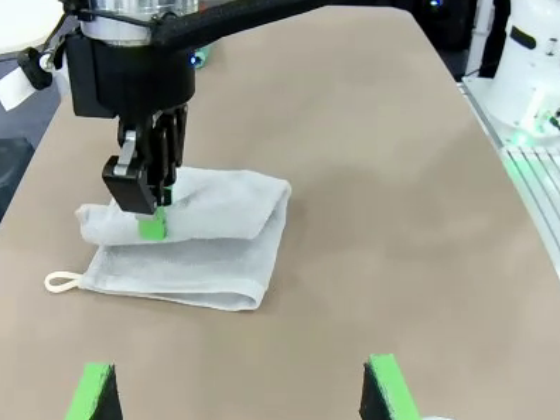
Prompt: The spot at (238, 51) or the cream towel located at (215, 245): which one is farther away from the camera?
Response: spot at (238, 51)

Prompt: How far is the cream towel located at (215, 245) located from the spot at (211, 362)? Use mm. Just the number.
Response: 132

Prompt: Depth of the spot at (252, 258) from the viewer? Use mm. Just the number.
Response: 489

